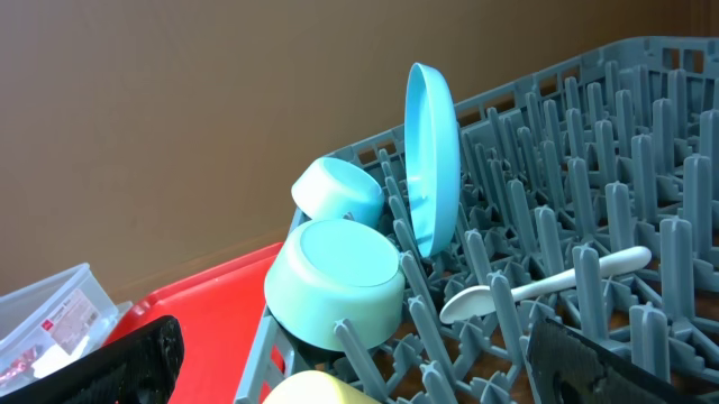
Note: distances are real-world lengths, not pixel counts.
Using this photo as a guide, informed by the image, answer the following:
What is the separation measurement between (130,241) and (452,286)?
61.4cm

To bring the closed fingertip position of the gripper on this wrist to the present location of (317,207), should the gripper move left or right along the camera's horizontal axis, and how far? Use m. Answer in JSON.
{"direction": "left", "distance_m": 0.043}

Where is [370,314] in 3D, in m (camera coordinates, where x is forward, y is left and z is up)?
(0.257, -0.010, -0.080)

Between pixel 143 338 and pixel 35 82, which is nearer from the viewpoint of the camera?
pixel 143 338

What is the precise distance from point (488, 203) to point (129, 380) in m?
0.423

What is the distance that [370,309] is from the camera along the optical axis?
0.256 m

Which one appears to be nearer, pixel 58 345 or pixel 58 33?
pixel 58 345

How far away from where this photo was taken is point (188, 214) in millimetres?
649

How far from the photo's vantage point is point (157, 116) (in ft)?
1.885

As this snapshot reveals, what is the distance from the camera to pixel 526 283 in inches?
12.28

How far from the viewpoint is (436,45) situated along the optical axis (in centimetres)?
53.2

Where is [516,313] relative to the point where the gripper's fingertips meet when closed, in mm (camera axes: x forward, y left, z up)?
(137, -102, -37)

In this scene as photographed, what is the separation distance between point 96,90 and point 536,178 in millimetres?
646

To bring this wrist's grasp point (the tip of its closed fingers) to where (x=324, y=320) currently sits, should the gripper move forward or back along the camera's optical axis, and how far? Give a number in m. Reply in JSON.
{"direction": "forward", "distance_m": 0.157}

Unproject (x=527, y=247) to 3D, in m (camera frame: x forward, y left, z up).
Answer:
(0.336, -0.159, -0.043)

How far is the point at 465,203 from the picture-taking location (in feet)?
1.489

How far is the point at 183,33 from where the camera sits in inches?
20.62

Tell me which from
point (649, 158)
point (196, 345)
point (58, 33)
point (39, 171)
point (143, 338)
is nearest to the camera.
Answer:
point (143, 338)

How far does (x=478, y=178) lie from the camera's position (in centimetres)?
48.4

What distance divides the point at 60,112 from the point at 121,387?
2.229ft

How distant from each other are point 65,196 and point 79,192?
28mm

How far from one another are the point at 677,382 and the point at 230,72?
1.925 feet

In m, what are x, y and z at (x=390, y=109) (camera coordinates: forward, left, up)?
(0.570, -0.054, 0.143)

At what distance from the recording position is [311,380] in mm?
188

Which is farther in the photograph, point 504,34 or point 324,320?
point 504,34

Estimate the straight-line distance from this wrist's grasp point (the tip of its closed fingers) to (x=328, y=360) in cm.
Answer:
23.3

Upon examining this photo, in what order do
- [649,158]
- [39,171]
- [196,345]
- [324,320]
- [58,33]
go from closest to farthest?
[324,320], [649,158], [196,345], [58,33], [39,171]
